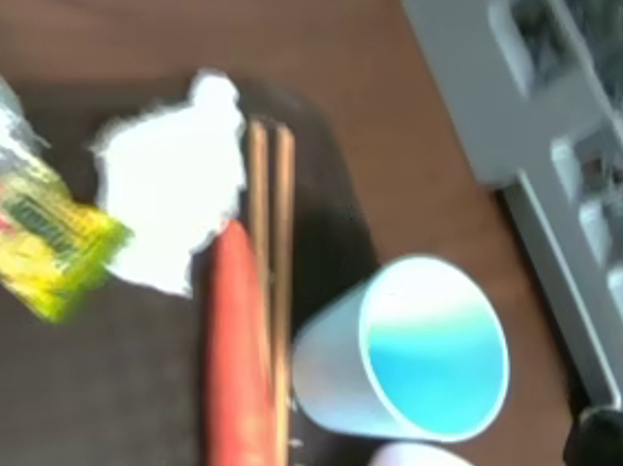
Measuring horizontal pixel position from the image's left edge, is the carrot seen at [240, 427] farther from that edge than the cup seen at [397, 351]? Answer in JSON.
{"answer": "no"}
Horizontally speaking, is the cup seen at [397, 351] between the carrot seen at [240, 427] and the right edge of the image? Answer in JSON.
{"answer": "yes"}
